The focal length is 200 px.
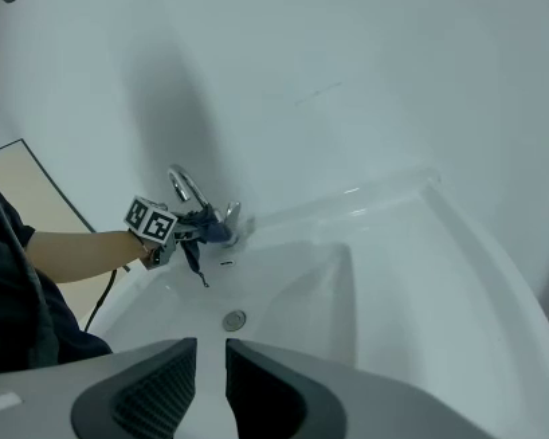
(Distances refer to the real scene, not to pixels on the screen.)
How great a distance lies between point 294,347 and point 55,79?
1.202 metres

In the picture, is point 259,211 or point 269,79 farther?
point 259,211

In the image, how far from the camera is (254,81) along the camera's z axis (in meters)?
0.395

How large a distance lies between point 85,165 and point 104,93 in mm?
364

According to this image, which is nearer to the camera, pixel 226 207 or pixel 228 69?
pixel 228 69

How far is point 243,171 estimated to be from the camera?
50.9cm

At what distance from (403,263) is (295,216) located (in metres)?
0.274

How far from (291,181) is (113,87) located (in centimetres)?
60.1

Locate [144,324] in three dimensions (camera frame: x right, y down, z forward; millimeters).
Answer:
(-387, 327, 484)

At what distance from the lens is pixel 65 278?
0.746 feet

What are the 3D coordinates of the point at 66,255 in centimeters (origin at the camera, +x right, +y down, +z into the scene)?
(-36.2, 5.9, 23.2)

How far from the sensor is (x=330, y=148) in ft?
1.452

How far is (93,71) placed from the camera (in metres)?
0.403

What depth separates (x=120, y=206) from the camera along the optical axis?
2.228 ft

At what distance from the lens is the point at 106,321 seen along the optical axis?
1.436ft

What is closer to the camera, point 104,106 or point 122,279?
point 104,106

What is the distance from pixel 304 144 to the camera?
449 millimetres

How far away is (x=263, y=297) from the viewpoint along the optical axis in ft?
1.693

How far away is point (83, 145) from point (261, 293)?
2.872ft

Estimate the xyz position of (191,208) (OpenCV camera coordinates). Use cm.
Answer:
(-26.1, -3.8, 60.6)

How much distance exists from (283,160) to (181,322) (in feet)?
1.785
